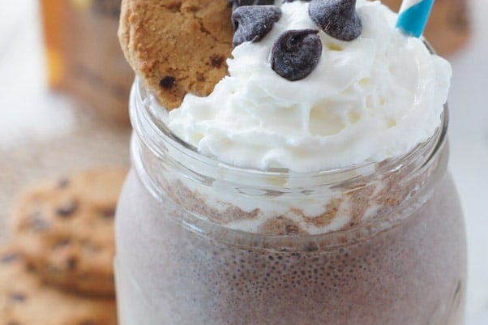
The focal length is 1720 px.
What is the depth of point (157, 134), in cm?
38.4
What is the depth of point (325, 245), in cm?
38.4
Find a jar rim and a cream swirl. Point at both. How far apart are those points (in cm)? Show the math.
Jar rim: pixel (267, 176), depth ≈ 37.0 cm
Cream swirl: pixel (323, 103), depth ≈ 37.1 cm
Difference in the image plane ≈ 2.0 cm
Depth difference = 37.1 − 37.0 = 0.1 cm
Distance = √(difference in the image plane² + depth difference²) = √(2.0² + 0.1²) = 2.0 cm
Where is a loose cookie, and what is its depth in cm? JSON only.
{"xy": [183, 20], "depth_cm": 38.9}
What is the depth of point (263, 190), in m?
0.373
